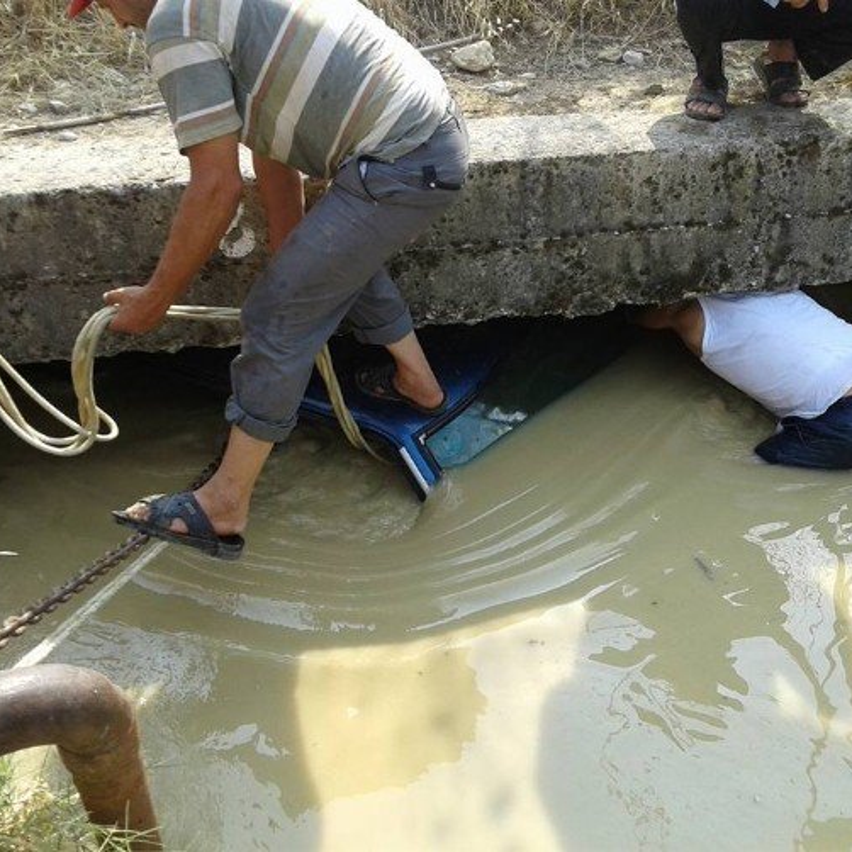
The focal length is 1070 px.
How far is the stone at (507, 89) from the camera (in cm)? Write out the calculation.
Endpoints: (483, 88), (526, 88)
Physical size ≈ 16.9 cm
Apparent size = 526 − 483 = 43 px
Depth = focal length × physical size / apparent size = 1070 × 16.9 / 43 = 420.5 cm
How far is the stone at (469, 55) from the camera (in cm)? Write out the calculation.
Endpoints: (451, 63), (493, 49)
Physical size ≈ 17.6 cm
Apparent size = √((493 − 451)² + (63 − 49)²) = 44 px
Depth = focal length × physical size / apparent size = 1070 × 17.6 / 44 = 428.0 cm
